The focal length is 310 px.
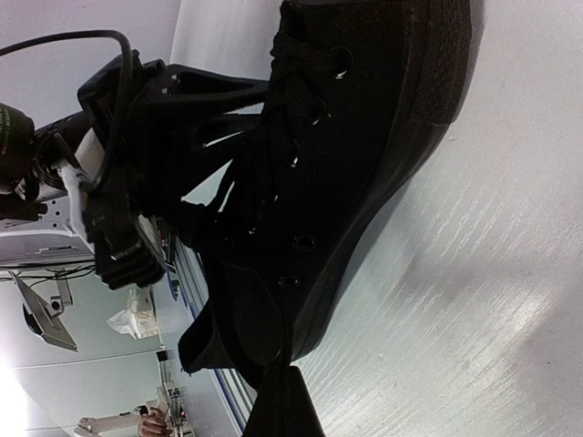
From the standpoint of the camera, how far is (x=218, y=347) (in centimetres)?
15.3

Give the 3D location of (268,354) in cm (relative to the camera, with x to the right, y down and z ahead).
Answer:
(-0.8, 6.9, 15.0)

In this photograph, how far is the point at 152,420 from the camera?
79.9cm

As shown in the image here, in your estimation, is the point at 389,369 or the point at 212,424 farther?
the point at 212,424

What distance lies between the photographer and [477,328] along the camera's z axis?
92mm

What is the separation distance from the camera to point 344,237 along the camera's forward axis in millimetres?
115

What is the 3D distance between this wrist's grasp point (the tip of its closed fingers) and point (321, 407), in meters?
0.114

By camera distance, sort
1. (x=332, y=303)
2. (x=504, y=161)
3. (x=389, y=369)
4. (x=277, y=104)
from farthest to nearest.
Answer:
(x=332, y=303) > (x=389, y=369) > (x=277, y=104) > (x=504, y=161)

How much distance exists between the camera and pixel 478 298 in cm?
9.2

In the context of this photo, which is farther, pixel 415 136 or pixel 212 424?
pixel 212 424

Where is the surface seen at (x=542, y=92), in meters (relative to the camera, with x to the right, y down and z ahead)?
(0.077, -0.038, 0.066)

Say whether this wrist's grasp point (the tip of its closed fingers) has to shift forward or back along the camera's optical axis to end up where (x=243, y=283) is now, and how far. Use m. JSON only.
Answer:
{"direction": "forward", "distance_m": 0.039}

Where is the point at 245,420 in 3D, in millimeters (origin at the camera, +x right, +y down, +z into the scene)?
(-40, 205, 275)

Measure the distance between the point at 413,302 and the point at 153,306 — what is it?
0.862 metres

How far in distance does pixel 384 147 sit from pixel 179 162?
0.376ft

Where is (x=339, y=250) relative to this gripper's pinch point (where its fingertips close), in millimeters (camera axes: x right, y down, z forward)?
(19, -39, 30)

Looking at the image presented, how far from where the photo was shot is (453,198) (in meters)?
0.100

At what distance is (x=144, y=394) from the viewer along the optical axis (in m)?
1.838

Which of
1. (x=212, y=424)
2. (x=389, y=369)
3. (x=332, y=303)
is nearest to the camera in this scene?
(x=389, y=369)

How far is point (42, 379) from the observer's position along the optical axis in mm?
1377

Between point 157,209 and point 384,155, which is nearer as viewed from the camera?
point 384,155

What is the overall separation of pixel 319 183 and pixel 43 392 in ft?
7.919

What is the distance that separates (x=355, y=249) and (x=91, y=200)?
4.76 inches

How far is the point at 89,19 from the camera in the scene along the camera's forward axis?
1.318 feet

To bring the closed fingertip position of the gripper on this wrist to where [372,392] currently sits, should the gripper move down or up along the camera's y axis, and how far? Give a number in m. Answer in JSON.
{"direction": "down", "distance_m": 0.037}

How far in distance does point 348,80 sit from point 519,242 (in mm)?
73
